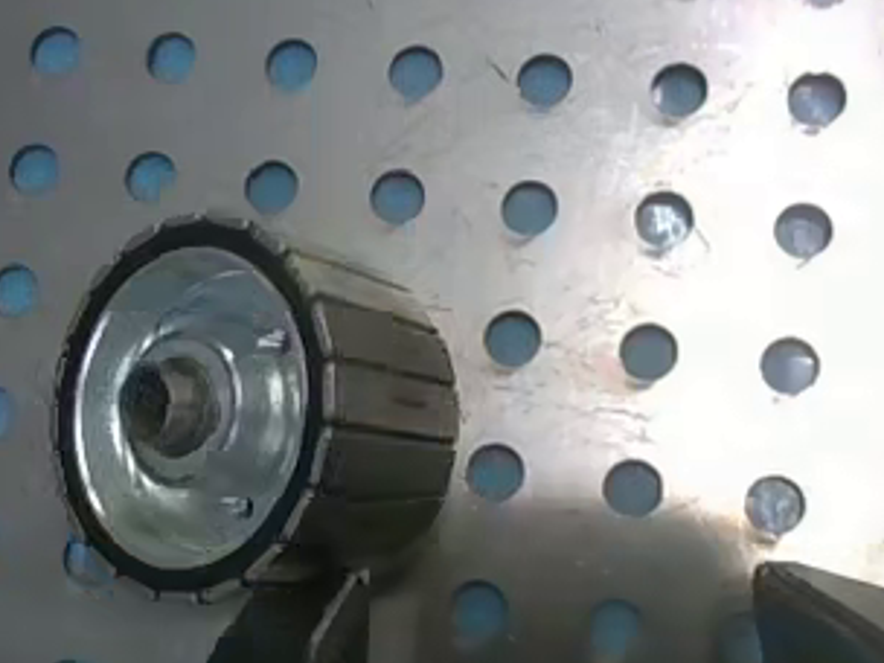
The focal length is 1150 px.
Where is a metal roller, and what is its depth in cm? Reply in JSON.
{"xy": [254, 388], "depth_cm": 10.3}
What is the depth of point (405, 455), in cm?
11.6
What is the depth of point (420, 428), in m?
0.118
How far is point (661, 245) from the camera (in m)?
0.129
